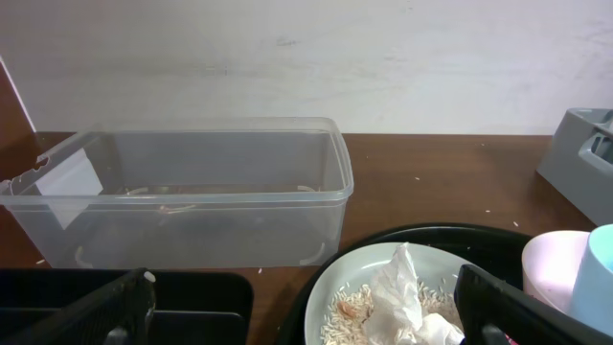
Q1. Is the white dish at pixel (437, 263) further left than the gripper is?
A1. No

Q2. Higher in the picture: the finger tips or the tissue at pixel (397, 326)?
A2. The finger tips

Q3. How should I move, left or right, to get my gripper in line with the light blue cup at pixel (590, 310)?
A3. Right

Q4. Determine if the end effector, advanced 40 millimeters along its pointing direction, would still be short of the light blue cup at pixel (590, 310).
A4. Yes

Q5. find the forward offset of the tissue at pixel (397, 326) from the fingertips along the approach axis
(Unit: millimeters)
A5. Approximately 85 millimeters

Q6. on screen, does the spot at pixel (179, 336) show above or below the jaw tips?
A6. Below

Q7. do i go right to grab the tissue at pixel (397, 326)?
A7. Yes

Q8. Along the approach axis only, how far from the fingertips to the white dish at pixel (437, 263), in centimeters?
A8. Approximately 16.4 centimeters

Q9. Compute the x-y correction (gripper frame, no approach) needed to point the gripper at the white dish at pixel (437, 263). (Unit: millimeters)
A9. Right: 128 millimeters, down: 141 millimeters

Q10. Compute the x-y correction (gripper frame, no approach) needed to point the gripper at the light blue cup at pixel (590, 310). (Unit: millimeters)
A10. Right: 206 millimeters, down: 116 millimeters

